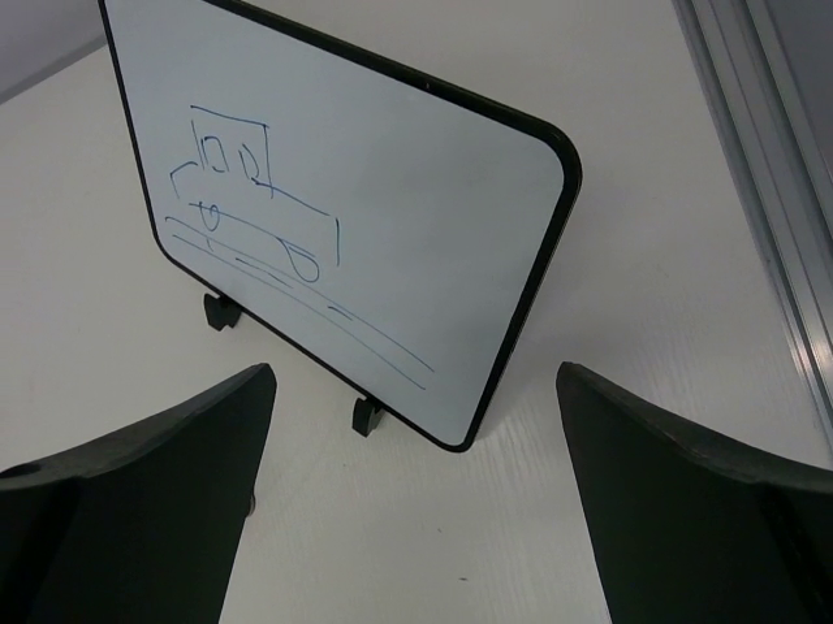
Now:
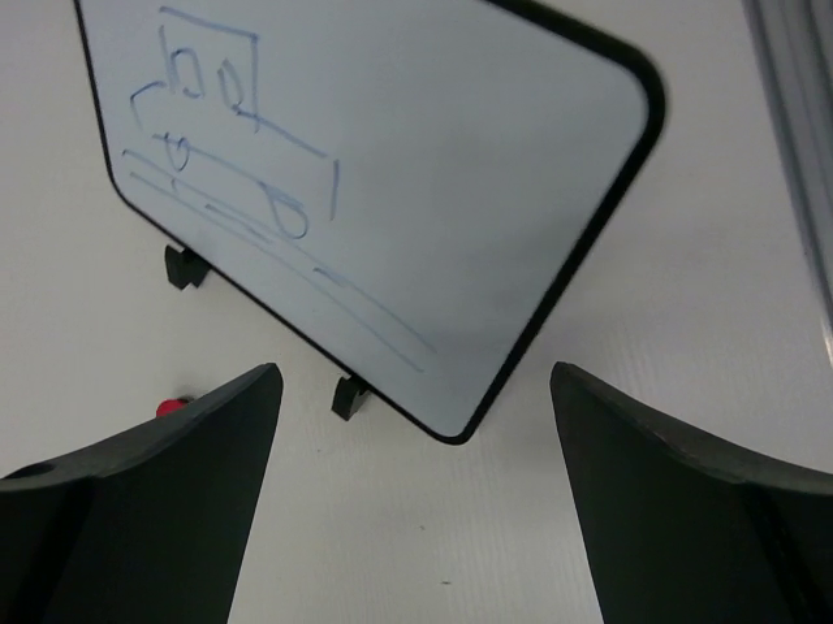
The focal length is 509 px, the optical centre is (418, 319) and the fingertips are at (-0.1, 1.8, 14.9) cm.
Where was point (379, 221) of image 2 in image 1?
[376, 265]
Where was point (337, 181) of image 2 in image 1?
[339, 234]
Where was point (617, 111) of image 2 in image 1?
[543, 174]
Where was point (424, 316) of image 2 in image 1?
[420, 341]
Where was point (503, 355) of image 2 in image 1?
[488, 369]
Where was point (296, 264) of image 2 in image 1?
[312, 303]
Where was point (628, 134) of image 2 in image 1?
[554, 192]
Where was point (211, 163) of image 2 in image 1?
[237, 224]
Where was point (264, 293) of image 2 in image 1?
[288, 329]
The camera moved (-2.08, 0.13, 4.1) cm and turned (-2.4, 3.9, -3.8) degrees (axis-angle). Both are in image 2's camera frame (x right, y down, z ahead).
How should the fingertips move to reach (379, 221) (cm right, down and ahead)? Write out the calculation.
In image 1: (376, 265)
Lens distortion: small
Corrected for the turn = (376, 265) rotated by (2.4, -3.9, 3.8) degrees = (345, 239)
Disparity in x = 345 - 379 = -34 px
Pixels from centre = 345 - 418 = -73 px
Depth = (focal length · move right - pixels from centre · move ahead) / disparity = (509 · (-2.08) - (-73) · 4.1) / (-34) = (-1058.72 - (-299.3)) / (-34) = -759.42 / (-34) = 22.3 cm
Right of the camera = (x - centre x) · depth / focal length = (379 - 418) · 22.3 / 509 = -1.7 cm
Down from the camera = (y - centre y) · depth / focal length = (221 - 319) · 22.3 / 509 = -4.3 cm
Offset = (right, down, depth) - fingertips = (-1.7, -4.3, 22.3) - (-0.1, 1.8, 14.9) = (-1.6, -6.1, 7.4) cm
Between the fingers? no
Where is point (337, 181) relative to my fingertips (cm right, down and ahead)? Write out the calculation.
In image 1: (339, 234)
Lens distortion: small
Corrected for the turn = (339, 234) rotated by (2.4, -3.9, 3.8) degrees = (309, 204)
Disparity in x = 309 - 337 = -28 px
Pixels from centre = 309 - 418 = -109 px
Depth = (focal length · move right - pixels from centre · move ahead) / disparity = (509 · (-2.08) - (-109) · 4.1) / (-28) = (-1058.72 - (-446.9)) / (-28) = -611.82 / (-28) = 21.9 cm
Right of the camera = (x - centre x) · depth / focal length = (337 - 418) · 21.9 / 509 = -3.5 cm
Down from the camera = (y - centre y) · depth / focal length = (181 - 319) · 21.9 / 509 = -5.9 cm
Offset = (right, down, depth) - fingertips = (-3.5, -5.9, 21.9) - (-0.1, 1.8, 14.9) = (-3.4, -7.7, 7.0) cm
Between the fingers? no
